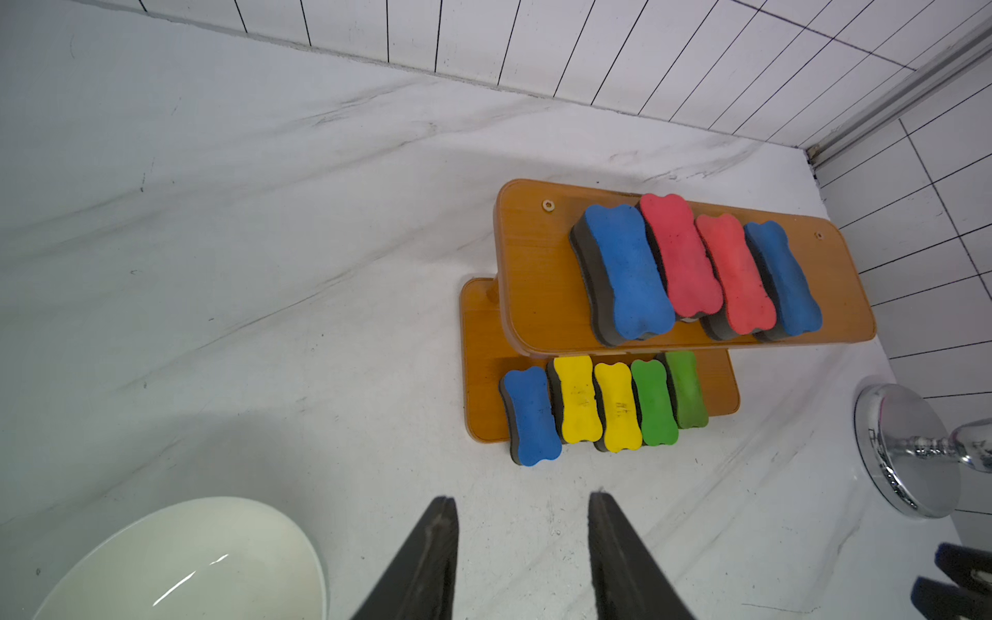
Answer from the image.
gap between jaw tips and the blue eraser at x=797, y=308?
21.2 centimetres.
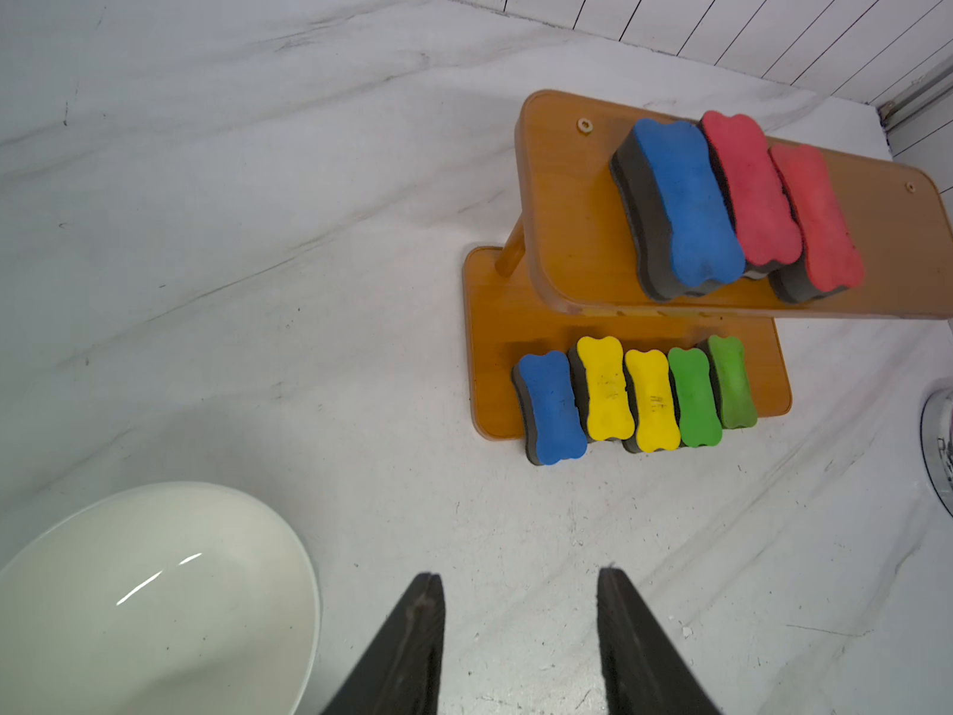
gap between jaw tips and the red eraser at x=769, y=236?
16.8 centimetres.
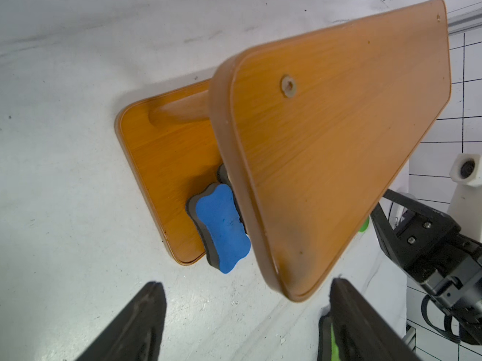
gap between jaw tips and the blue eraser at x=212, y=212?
11.3 centimetres.
